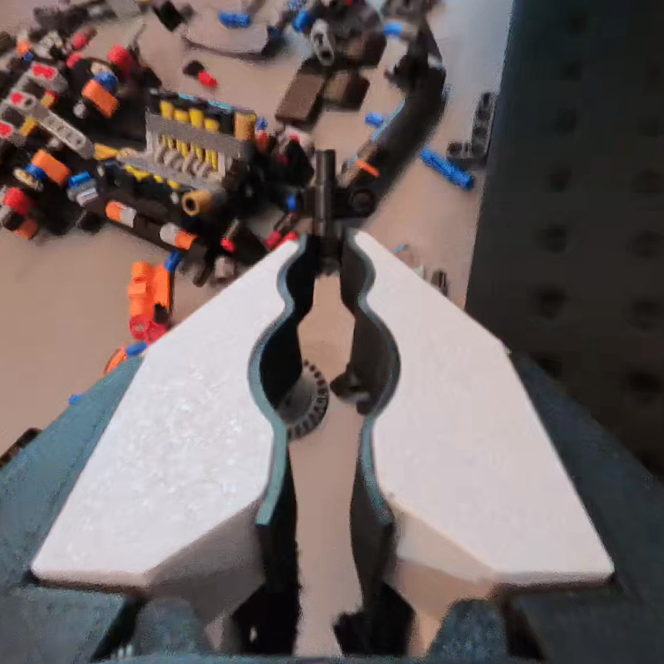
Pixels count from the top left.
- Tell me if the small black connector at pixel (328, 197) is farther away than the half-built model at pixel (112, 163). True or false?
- false
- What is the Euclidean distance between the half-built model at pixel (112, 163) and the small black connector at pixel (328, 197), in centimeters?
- I get 12.5cm.
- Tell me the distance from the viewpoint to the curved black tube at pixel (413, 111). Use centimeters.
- About 22.2cm from the camera.
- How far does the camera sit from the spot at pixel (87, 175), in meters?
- That's 0.242m.
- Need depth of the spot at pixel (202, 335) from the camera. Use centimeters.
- Close to 9.9cm.
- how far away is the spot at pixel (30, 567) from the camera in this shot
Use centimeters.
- It's roughly 6.5cm from the lens.
